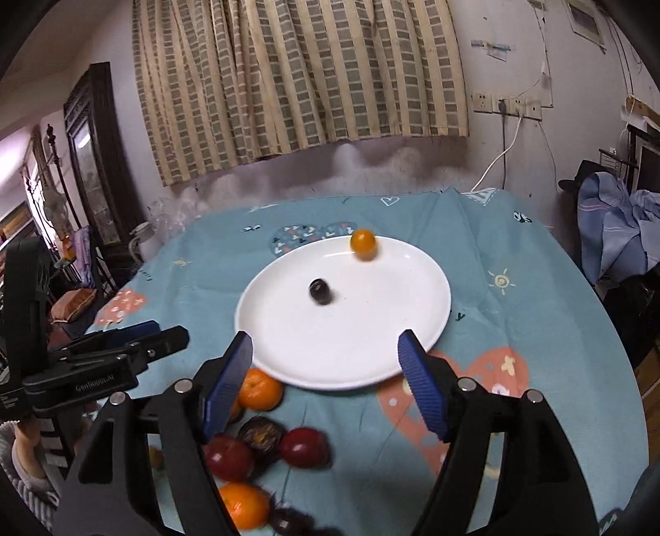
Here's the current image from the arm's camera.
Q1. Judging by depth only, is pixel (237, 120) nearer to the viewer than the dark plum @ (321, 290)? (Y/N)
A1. N

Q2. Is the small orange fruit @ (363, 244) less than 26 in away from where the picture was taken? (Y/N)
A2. Y

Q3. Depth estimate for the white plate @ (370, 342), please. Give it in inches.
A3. Approximately 10.4 in

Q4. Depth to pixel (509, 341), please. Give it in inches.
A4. Approximately 8.3 in

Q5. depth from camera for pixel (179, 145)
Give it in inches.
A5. Approximately 37.6 in

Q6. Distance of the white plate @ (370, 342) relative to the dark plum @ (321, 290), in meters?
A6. Approximately 0.091 m

